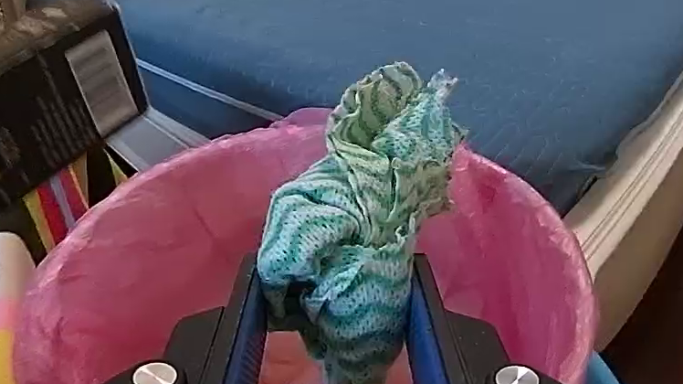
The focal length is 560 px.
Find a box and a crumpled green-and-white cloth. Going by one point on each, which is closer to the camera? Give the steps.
Box: at (36, 99), depth ~ 13.5 cm
Crumpled green-and-white cloth: at (365, 208), depth ~ 11.1 cm
Depths: 11.1 < 13.5
Closer: crumpled green-and-white cloth
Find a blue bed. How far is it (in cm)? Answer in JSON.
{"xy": [466, 7], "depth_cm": 92.5}
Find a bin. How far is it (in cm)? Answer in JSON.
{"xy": [110, 263], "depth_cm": 24.5}
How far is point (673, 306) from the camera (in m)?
0.992
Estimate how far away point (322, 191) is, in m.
0.112
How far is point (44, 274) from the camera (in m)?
0.213
